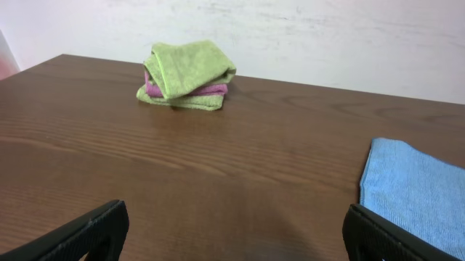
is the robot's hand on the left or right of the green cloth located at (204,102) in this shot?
right
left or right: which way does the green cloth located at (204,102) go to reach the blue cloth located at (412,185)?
right
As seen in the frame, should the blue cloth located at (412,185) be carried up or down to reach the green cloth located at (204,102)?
up
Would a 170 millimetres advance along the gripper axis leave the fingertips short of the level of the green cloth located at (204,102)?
yes
